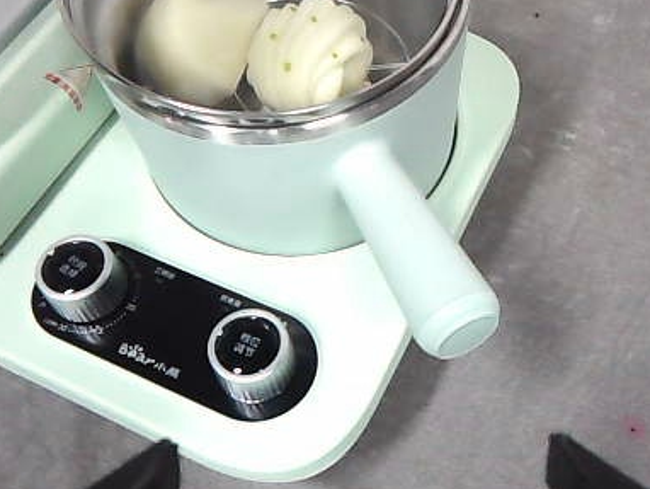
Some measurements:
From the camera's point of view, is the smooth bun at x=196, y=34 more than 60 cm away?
no
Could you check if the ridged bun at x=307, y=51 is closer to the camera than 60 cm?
yes
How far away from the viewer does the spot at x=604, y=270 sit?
Roughly 39.1 cm.
